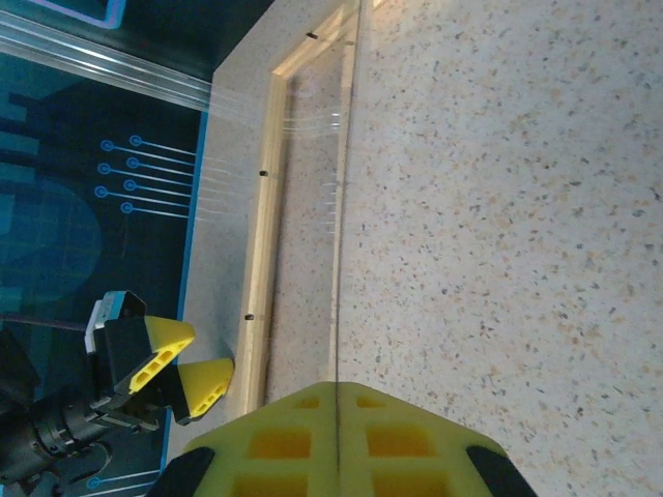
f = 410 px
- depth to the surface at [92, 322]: 377 mm
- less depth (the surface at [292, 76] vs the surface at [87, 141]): the surface at [292, 76]
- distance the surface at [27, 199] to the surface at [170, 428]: 394 mm
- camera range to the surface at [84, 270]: 616 mm
